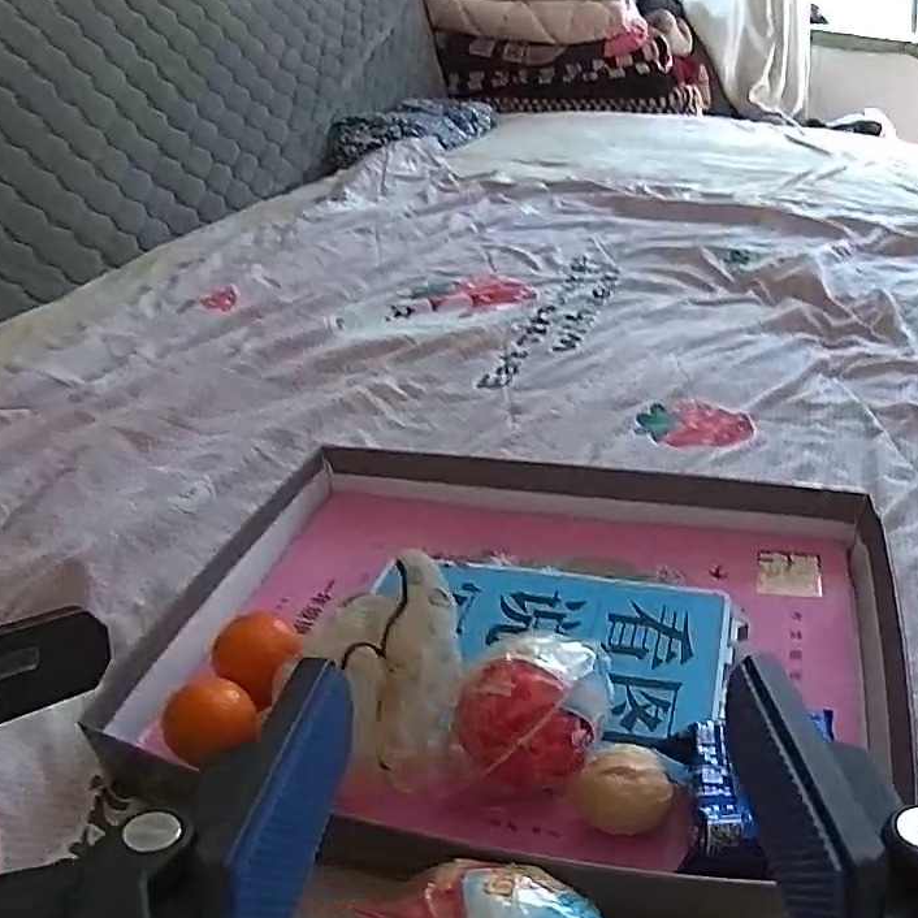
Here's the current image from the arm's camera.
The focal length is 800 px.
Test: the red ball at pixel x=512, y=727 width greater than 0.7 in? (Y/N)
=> Y.
